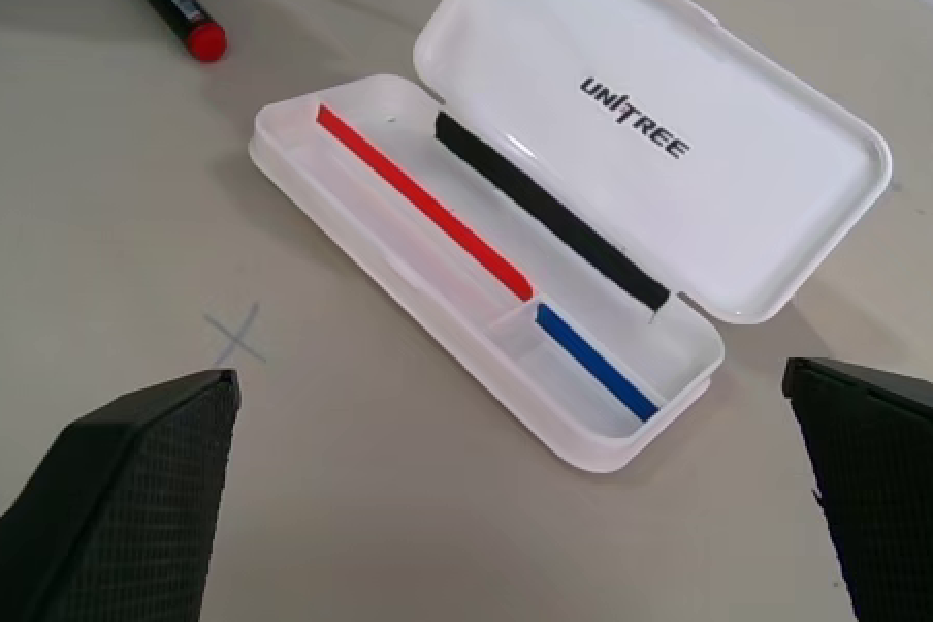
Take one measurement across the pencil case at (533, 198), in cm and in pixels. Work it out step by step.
True size: about 14.3 cm
Opposite edges: (417, 319), (710, 16)
Size in the image = sqrt((710 - 417)^2 + (319 - 16)^2) = 421 px
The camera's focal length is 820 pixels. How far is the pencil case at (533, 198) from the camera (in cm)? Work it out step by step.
Distance from the camera = focal length * true size / size in the image = 820 * 14.3 / 421 = 27.9 cm
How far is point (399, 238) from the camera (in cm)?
31.5
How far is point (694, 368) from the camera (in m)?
0.307
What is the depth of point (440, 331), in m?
0.293
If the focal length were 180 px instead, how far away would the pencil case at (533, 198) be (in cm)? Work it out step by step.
Distance from the camera = focal length * true size / size in the image = 180 * 14.3 / 421 = 6.1 cm
